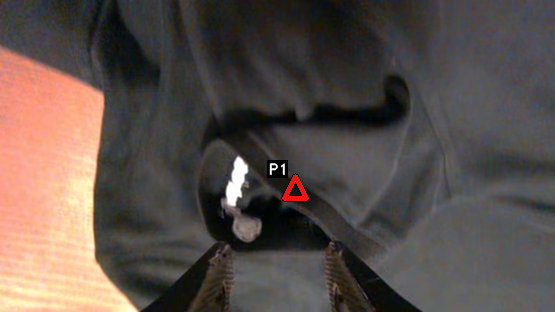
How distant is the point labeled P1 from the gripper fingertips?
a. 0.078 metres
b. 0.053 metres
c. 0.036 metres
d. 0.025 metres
a. 0.078 metres
